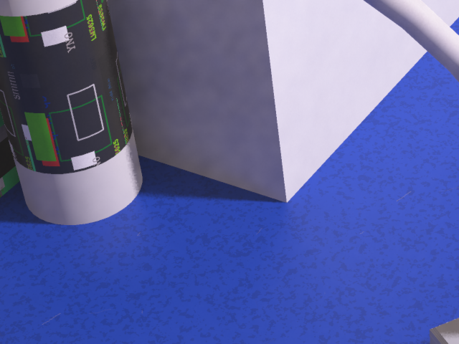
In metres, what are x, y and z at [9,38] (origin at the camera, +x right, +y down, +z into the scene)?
(-0.123, -0.075, 0.738)

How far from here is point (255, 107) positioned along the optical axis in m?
0.776

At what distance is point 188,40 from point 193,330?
0.171 meters

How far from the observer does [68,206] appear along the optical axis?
80.8 centimetres

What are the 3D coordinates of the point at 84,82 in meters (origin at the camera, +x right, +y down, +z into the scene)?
(-0.083, -0.051, 0.761)

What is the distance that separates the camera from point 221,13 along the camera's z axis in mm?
748

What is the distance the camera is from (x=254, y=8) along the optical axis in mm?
730

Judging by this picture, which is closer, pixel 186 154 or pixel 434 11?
pixel 186 154

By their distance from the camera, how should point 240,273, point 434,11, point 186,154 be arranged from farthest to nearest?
point 434,11
point 186,154
point 240,273

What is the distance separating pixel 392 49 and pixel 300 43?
0.413 feet

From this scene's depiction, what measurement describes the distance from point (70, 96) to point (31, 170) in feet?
0.208

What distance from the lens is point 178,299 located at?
751mm

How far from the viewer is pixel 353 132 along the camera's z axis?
85.8 centimetres

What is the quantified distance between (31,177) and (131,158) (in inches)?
2.47

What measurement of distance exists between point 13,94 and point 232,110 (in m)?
0.129

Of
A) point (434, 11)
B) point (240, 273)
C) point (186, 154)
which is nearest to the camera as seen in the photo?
point (240, 273)

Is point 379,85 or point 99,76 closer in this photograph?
point 99,76

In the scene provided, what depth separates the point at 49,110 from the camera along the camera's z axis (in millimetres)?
764

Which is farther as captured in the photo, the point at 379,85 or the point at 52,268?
the point at 379,85

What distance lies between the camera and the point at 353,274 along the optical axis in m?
0.750

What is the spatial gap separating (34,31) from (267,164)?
16.4cm

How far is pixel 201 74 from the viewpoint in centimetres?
78.6

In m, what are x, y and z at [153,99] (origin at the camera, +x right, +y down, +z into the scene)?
(-0.047, -0.045, 0.825)
